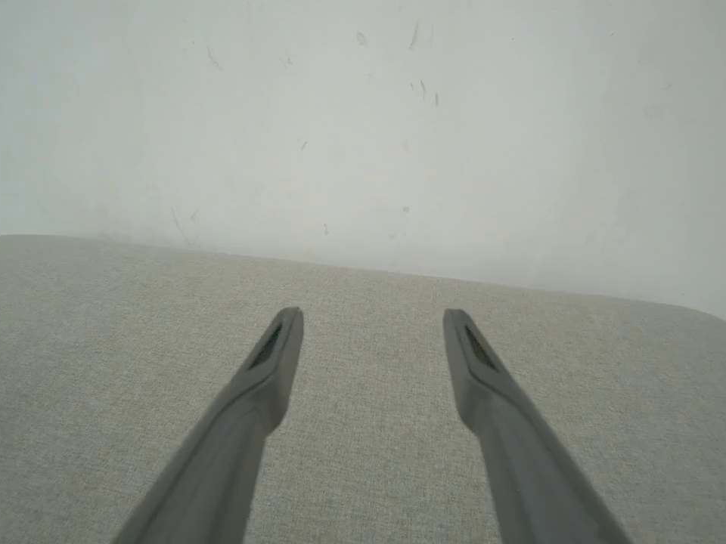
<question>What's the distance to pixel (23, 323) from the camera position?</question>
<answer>Approximately 0.348 metres.</answer>
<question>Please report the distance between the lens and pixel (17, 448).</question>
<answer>Approximately 0.242 metres.</answer>
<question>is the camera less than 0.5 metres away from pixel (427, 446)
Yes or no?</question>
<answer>Yes.</answer>
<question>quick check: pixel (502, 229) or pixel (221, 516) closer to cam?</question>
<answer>Pixel (221, 516).</answer>
